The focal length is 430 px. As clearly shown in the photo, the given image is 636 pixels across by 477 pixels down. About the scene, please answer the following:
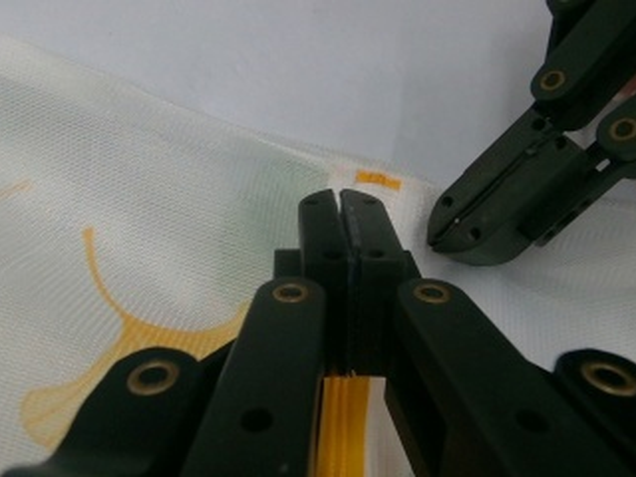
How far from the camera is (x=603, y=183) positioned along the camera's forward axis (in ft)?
0.31

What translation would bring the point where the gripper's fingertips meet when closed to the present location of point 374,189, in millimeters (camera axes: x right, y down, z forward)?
(9, -16, 15)

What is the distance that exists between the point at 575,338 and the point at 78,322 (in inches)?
4.85

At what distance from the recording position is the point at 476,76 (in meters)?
0.16

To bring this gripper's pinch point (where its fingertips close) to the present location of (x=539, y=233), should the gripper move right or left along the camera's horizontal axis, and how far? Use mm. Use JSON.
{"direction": "right", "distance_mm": 46}

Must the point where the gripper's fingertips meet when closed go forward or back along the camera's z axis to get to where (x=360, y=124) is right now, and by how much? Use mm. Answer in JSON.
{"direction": "forward", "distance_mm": 26}

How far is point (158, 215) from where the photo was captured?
0.12 meters

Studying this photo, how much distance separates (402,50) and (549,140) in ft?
0.25

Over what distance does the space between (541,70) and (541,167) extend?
26mm

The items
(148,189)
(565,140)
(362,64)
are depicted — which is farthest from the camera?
(362,64)

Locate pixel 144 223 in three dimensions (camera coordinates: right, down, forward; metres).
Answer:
(-0.046, -0.004, 0.114)

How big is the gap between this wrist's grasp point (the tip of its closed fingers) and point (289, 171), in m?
0.03

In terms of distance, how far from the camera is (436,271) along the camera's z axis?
11.2 cm

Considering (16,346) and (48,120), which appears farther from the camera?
(48,120)

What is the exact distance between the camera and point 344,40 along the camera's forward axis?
153 millimetres

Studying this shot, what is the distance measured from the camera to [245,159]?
12.5 centimetres

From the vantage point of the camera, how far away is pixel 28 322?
0.10 m

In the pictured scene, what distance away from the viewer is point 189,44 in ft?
0.46

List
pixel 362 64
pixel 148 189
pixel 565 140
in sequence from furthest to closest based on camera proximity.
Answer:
pixel 362 64
pixel 148 189
pixel 565 140

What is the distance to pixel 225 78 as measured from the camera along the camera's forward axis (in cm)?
13.8

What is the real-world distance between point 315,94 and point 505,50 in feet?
0.26

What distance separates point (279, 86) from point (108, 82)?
52 millimetres

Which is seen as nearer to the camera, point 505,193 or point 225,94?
point 505,193

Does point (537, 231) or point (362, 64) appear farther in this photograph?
point (362, 64)

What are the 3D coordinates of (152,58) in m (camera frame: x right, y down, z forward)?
(-0.053, -0.058, 0.136)

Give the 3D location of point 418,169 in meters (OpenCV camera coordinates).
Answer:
(0.031, -0.021, 0.134)

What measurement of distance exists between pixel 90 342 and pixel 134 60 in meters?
0.09
